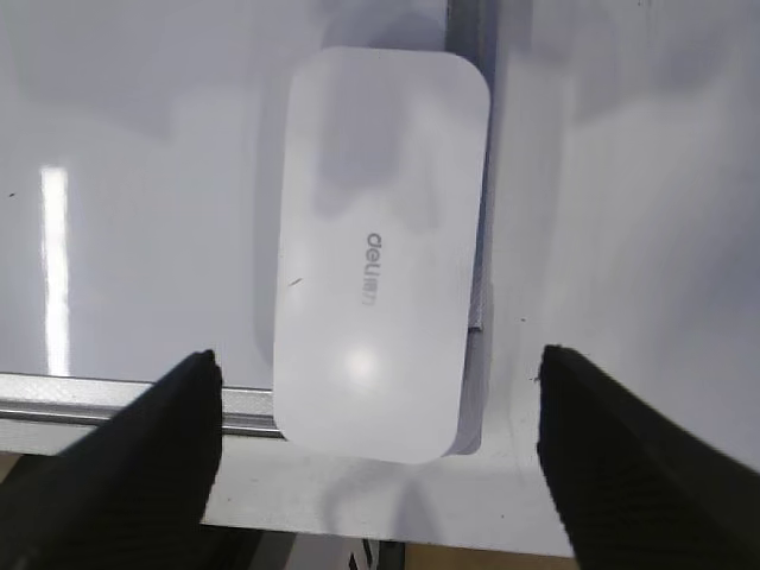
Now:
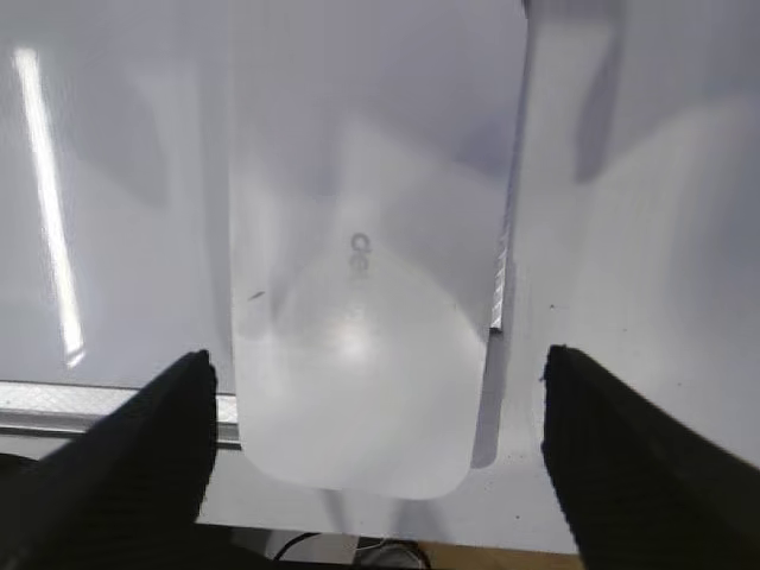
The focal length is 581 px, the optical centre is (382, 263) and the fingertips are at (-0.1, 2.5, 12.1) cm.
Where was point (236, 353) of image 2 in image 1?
[277, 333]
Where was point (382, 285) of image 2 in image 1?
[391, 277]
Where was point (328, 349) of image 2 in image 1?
[348, 327]
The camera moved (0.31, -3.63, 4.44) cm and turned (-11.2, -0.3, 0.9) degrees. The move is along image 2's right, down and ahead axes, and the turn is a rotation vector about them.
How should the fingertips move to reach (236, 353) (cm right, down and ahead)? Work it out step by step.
In image 1: (277, 333)
Lens distortion: small
Without the rotation = (277, 333) rotated by (11.2, 0.3, -0.9) degrees = (281, 221)
Shift in y = 221 - 353 = -132 px
Pixels from centre = 221 - 263 = -42 px
Depth = (focal length · move down - pixels from centre · move ahead) / shift = (581 · (-3.63) - (-42) · 4.44) / (-132) = (-2109.03 - (-186.48)) / (-132) = -1922.55 / (-132) = 14.6 cm
Right of the camera = (x - centre x) · depth / focal length = (236 - 382) · 14.6 / 581 = -3.7 cm
Down from the camera = (y - centre y) · depth / focal length = (353 - 263) · 14.6 / 581 = 2.3 cm
Offset = (right, down, depth) - fingertips = (-3.7, 2.3, 14.6) - (-0.1, 2.5, 12.1) = (-3.6, -0.2, 2.5) cm
Would the fingertips close on that exact spot? no
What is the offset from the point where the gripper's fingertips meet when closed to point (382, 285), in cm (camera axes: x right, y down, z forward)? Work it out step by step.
In image 1: (391, 277)
Lens distortion: small
Without the rotation = (391, 277) rotated by (11.2, 0.3, -0.9) degrees = (394, 162)
Shift in y = 162 - 285 = -123 px
Pixels from centre = 162 - 263 = -101 px
Depth = (focal length · move down - pixels from centre · move ahead) / shift = (581 · (-3.63) - (-101) · 4.44) / (-123) = (-2109.03 - (-448.44)) / (-123) = -1660.59 / (-123) = 13.5 cm
Right of the camera = (x - centre x) · depth / focal length = (382 - 382) · 13.5 / 581 = 0.0 cm
Down from the camera = (y - centre y) · depth / focal length = (285 - 263) · 13.5 / 581 = 0.5 cm
Offset = (right, down, depth) - fingertips = (0.0, 0.5, 13.5) - (-0.1, 2.5, 12.1) = (0.1, -2.0, 1.4) cm
Would the fingertips close on that exact spot? no
